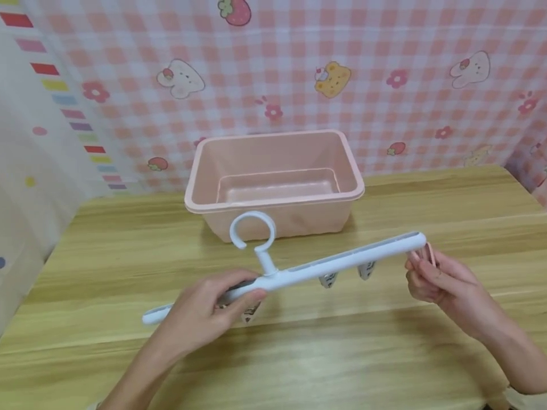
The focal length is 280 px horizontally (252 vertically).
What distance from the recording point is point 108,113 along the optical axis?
1.754ft

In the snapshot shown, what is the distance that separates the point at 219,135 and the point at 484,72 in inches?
20.31

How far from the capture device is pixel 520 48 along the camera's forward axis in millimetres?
432

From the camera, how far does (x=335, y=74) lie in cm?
49.8

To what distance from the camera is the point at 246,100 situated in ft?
1.761

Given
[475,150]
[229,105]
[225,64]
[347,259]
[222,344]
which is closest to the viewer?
[347,259]

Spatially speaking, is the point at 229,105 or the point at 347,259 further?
the point at 229,105

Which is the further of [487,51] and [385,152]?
[385,152]

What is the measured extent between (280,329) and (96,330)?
0.285 m

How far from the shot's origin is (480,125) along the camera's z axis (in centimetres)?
55.1

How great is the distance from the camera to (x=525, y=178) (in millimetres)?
616

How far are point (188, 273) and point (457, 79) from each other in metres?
0.631

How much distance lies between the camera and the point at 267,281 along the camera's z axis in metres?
0.354

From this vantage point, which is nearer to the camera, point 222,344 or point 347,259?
point 347,259

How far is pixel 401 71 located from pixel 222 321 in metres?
0.520

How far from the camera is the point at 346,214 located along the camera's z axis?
0.510 m

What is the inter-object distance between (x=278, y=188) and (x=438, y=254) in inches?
16.31

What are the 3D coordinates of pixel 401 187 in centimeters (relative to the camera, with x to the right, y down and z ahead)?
(29.2, -4.4, 62.2)

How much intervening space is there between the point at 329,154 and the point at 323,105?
115mm

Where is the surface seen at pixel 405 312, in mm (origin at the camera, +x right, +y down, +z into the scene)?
(212, 193, 435)

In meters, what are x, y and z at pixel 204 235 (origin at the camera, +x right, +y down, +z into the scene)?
(-0.136, 0.067, 0.588)

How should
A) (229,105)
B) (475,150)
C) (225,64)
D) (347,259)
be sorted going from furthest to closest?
(475,150) > (229,105) > (225,64) > (347,259)

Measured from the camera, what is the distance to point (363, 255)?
1.077 feet
